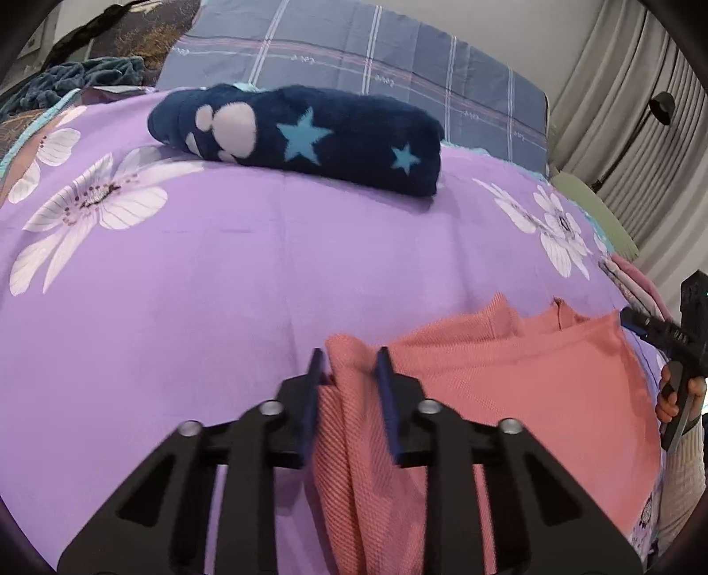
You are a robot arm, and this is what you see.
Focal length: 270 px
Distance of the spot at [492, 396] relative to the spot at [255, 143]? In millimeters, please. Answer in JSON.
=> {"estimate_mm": 288}
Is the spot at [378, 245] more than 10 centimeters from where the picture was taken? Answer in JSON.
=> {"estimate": true}
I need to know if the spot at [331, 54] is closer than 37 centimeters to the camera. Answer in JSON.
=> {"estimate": false}
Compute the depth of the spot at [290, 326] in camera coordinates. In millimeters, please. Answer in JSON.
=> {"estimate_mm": 140}
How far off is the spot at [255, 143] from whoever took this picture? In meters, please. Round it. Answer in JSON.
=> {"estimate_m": 0.23}
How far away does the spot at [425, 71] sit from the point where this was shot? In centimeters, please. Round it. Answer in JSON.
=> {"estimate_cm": 67}
